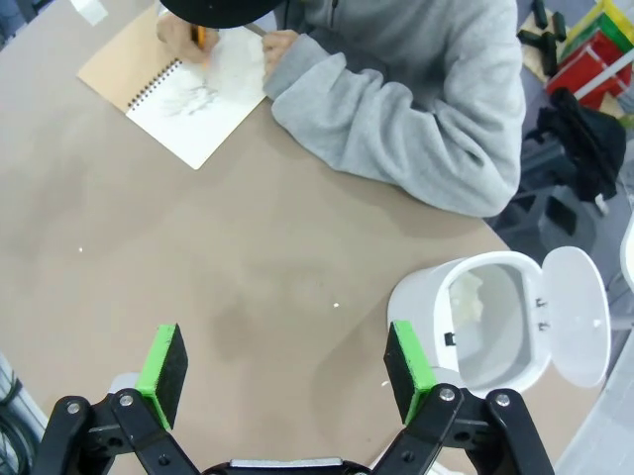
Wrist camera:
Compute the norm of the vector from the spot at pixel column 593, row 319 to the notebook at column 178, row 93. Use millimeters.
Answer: 512 millimeters.
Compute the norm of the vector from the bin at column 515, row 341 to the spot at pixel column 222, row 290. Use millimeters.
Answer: 330 millimeters.
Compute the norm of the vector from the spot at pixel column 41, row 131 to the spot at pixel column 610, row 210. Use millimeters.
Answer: 2296 millimeters.
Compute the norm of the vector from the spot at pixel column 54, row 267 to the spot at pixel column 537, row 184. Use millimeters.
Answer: 1510 millimeters.
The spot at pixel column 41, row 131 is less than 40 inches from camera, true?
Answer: Yes.
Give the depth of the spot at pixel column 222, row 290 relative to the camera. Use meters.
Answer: 0.396 meters.
